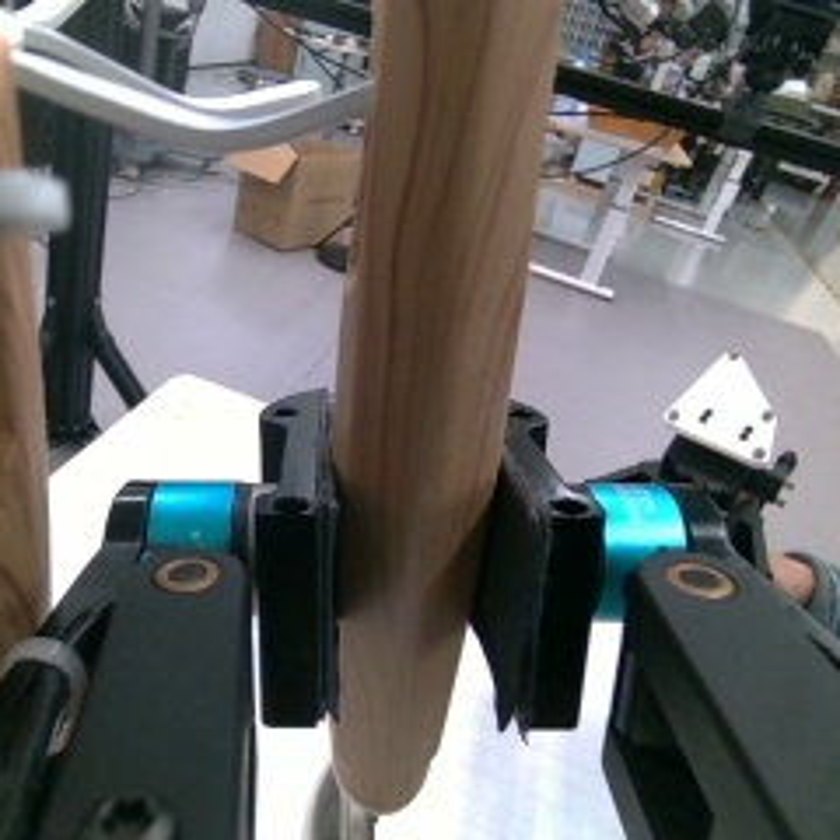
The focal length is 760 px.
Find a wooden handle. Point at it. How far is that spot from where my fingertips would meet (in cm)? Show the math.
Where the fingertips would meet: at (392, 461), depth ≈ 11.2 cm
Wooden handle: at (463, 50), depth ≈ 6.5 cm
Forward = object depth − fingertip depth = 6.5 − 11.2 = -4.7 cm
Right of the fingertips ≈ 0.2 cm
Down from the fingertips ≈ -3.8 cm
Total distance = √(forward² + right² + down²) = √((-4.7)² + 0.2² + (-3.8)²) = 6.0 cm
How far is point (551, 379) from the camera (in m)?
2.559
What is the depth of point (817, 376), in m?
3.289
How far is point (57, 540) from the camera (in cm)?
58.8
